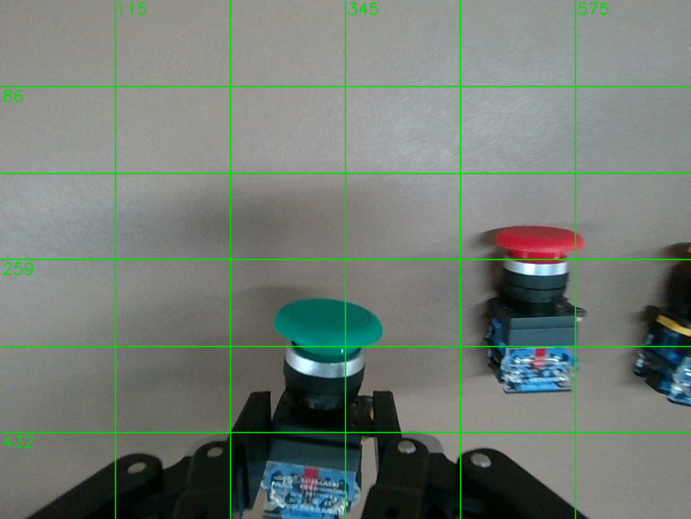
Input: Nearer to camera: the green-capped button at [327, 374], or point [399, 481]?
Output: point [399, 481]
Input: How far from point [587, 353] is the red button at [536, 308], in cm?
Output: 5.7
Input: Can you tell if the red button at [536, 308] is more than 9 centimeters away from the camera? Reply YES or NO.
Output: YES
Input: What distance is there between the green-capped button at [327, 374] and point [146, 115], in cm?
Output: 15.6
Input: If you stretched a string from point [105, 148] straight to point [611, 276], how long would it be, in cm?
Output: 26.4
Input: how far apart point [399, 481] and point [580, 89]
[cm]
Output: 19.2
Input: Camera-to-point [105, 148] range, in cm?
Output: 20.5
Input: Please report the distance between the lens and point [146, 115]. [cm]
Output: 20.1
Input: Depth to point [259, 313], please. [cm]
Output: 22.0
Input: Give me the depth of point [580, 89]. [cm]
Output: 19.6
